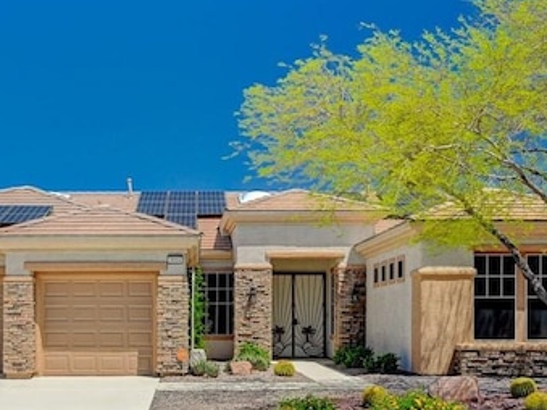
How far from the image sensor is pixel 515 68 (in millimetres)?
10309

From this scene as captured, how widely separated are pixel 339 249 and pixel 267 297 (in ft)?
8.37

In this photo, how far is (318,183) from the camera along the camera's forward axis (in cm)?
1272

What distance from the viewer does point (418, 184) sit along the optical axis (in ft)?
37.7

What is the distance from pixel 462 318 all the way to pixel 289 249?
538 centimetres

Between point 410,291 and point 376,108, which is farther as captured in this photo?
point 410,291

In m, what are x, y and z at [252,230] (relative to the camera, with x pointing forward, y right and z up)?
(19.90, -0.60, -0.71)

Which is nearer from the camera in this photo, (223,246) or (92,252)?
(92,252)

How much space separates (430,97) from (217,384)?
293 inches

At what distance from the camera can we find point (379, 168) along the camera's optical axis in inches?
444

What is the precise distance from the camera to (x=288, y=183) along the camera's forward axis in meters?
13.1

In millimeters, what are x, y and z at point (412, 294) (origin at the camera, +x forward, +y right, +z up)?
(16549, 3123, -2057)

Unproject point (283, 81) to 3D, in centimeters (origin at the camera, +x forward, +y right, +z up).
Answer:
(1222, 14, 207)

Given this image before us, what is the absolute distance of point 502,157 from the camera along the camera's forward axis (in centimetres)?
1128

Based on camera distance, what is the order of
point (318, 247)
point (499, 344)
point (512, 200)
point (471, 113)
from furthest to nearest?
point (318, 247) > point (499, 344) > point (512, 200) > point (471, 113)

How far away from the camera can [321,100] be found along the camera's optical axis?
11.9 m

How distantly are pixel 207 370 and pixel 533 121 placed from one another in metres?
8.95

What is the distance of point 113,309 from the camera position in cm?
1621

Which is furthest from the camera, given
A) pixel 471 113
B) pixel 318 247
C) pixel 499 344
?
pixel 318 247

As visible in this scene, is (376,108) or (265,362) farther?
(265,362)

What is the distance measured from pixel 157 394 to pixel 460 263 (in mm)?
7483

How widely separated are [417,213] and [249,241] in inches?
289

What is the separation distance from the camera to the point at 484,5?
1153 cm
